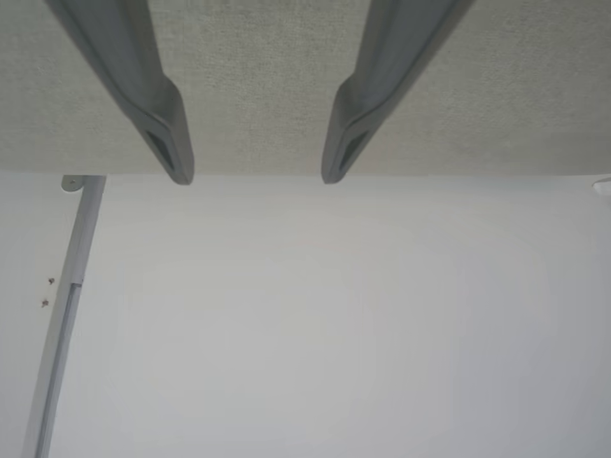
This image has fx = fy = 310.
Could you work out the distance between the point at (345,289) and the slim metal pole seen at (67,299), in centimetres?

44.8 cm

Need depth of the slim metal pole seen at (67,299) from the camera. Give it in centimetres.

45.6 cm

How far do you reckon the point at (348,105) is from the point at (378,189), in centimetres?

53.7 cm

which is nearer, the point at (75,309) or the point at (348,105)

the point at (348,105)

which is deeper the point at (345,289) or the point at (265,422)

the point at (345,289)

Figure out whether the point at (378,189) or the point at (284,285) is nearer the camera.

the point at (284,285)

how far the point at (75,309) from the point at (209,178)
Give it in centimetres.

31.2 cm

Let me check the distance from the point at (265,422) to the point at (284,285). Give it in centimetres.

19.5 cm

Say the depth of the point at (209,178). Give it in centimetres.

57.2 cm

